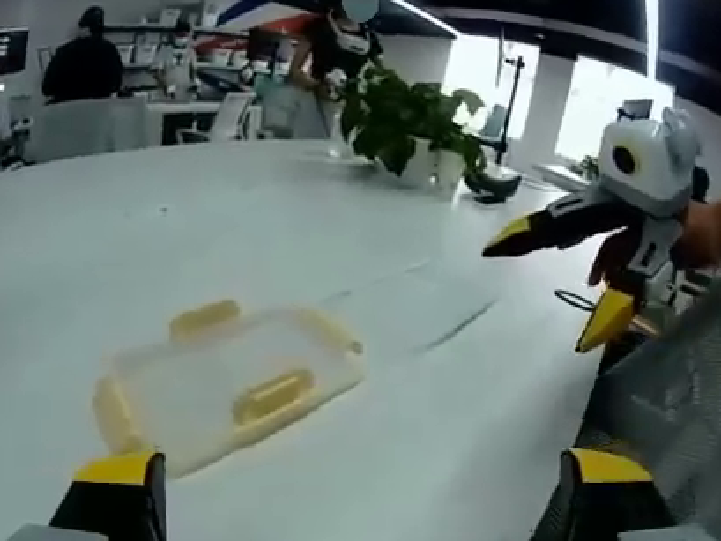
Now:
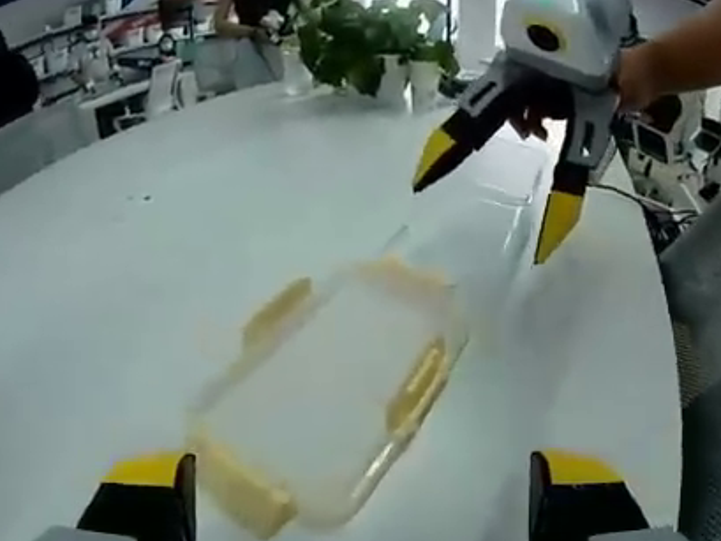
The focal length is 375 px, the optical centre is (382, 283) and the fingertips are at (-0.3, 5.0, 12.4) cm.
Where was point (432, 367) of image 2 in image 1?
[289, 389]
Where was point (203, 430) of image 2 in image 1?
[113, 381]
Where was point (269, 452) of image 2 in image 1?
[152, 412]
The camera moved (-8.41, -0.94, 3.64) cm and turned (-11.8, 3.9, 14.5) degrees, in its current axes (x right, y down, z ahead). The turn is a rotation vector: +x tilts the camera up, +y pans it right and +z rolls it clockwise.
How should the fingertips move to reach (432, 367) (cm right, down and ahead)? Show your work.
Same point in image 1: (289, 389)
Lens distortion: small
Without the rotation = (289, 389) rotated by (11.8, -3.9, -14.5) degrees = (286, 333)
Parallax in x = 286 - 432 = -146 px
Pixels from centre = 286 - 382 = -96 px
Depth = (focal length * move right - pixels from centre * move ahead) / parallax = (375 * (-8.41) - (-96) * 3.64) / (-146) = (-3153.75 - (-349.44)) / (-146) = -2804.31 / (-146) = 19.2 cm
Right of the camera: about 2.7 cm
Down from the camera: about 4.4 cm
From the fingertips = (right, down, depth) - fingertips = (2.7, 4.4, 19.2) - (-0.3, 5.0, 12.4) = (3.0, -0.6, 6.8) cm
Between the fingers? no
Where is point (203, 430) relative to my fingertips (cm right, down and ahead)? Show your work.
Same point in image 1: (113, 381)
Lens distortion: too large to triangulate
Estimated depth: about 17.9 cm
Right of the camera: about -9.9 cm
Down from the camera: about 8.2 cm
From the fingertips = (right, down, depth) - fingertips = (-9.9, 8.2, 17.9) - (-0.3, 5.0, 12.4) = (-9.6, 3.2, 5.5) cm
Between the fingers? no
